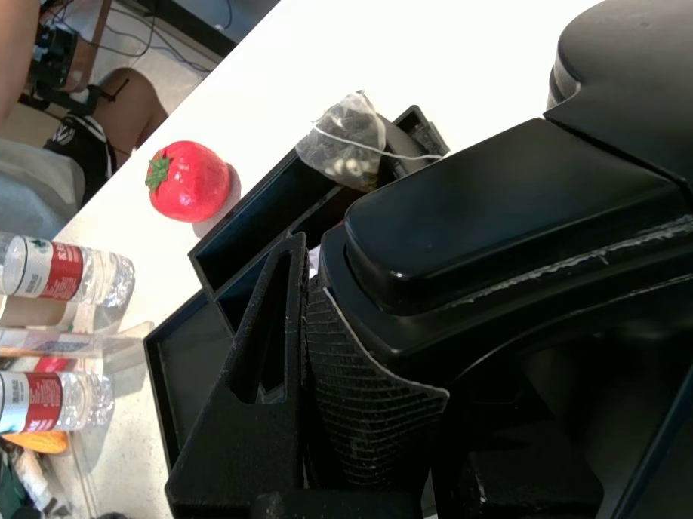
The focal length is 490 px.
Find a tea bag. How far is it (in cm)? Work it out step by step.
Pixel: (346, 142)
Edges: (321, 116), (377, 172)
Size in the image = sqrt((377 - 321)**2 + (172 - 116)**2) = 79 px
Actual size ~ 4.4 cm
Depth = focal length * actual size / size in the image = 490 * 4.4 / 79 = 27.3 cm
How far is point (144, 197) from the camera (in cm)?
58.0
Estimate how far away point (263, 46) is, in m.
0.468
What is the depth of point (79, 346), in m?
0.504
